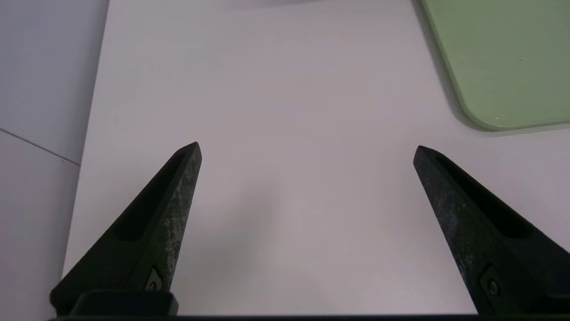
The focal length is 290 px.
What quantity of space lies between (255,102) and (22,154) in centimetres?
23.2

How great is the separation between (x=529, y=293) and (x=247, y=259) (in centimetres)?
23.3

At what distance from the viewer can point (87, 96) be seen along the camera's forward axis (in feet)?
1.213

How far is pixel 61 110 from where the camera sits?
1.058ft

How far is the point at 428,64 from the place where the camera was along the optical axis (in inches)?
13.13

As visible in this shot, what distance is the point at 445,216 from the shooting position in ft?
0.328

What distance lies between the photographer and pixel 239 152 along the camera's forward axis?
312 mm

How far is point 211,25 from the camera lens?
38.5 centimetres

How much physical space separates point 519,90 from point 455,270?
0.209m

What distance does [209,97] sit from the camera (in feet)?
1.122

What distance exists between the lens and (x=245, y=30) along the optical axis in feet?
1.235

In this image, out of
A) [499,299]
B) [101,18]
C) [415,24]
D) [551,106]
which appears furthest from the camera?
[101,18]

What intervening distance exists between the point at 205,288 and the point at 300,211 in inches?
4.48

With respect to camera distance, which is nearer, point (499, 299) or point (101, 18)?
point (499, 299)

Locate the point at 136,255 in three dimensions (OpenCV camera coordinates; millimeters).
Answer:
(-36, 23, 69)

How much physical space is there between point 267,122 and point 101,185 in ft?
0.637

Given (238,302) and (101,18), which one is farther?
(101,18)

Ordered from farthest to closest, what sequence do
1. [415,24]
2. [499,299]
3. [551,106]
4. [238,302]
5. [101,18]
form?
[101,18] > [415,24] > [551,106] > [238,302] > [499,299]

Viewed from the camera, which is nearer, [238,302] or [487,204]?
[487,204]

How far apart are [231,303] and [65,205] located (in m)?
0.215

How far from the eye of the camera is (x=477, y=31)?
1.120 feet

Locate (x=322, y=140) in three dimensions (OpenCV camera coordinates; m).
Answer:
(0.041, -0.024, 0.309)

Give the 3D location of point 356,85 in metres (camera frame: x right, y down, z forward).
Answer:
(0.084, -0.089, 0.331)
